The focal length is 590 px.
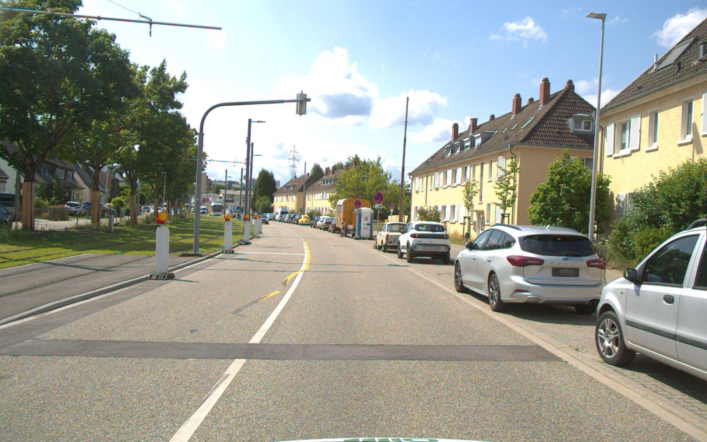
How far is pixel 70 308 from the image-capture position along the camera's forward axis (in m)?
9.65

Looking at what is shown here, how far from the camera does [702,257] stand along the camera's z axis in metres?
5.28

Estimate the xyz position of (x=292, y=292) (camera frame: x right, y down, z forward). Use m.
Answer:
(-1.38, 1.48, 12.28)

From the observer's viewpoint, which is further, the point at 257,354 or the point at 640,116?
the point at 640,116

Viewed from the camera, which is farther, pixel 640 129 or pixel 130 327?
pixel 640 129

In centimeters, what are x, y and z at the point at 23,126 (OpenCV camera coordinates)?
(-1493, -383, 2642)

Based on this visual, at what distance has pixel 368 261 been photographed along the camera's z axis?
21.2m

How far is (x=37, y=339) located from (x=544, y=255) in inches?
288

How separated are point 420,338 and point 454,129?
184 ft

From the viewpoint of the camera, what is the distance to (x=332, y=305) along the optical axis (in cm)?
1062

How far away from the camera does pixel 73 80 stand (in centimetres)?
2764

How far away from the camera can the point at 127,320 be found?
8629 mm

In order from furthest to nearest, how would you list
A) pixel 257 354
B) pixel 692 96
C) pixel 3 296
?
pixel 692 96 → pixel 3 296 → pixel 257 354

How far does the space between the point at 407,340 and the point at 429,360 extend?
119 cm

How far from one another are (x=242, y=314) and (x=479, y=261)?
4.72 m

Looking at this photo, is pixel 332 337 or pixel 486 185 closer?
pixel 332 337

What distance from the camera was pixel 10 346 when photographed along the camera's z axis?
6.77 m

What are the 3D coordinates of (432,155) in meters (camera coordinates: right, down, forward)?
(7.68, -6.19, 62.66)

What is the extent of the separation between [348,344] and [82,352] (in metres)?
3.03

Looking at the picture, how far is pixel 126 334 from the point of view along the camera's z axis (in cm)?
762

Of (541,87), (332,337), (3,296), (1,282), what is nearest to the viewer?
(332,337)

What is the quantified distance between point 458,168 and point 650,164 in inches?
1043

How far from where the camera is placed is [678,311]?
545 cm
